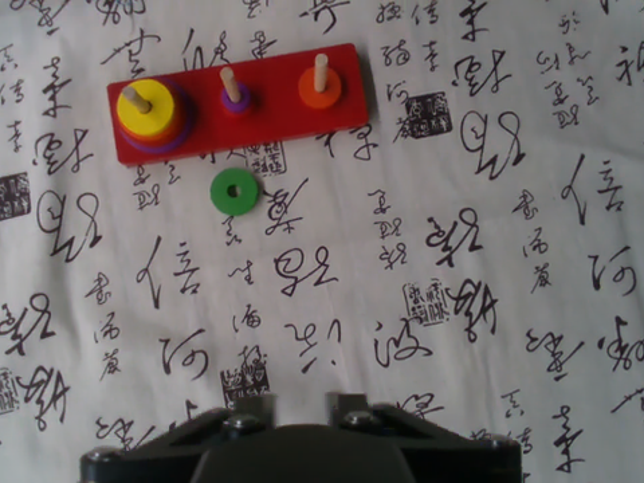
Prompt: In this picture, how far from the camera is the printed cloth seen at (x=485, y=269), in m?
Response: 0.431 m

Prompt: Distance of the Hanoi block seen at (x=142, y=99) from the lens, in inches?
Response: 15.3 in

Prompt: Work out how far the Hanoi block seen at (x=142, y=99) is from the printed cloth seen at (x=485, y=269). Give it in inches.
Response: 10.2 in

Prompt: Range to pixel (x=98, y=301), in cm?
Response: 42.8 cm

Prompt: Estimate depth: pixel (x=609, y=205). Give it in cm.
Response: 43.6 cm

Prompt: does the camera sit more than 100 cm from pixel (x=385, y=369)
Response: no

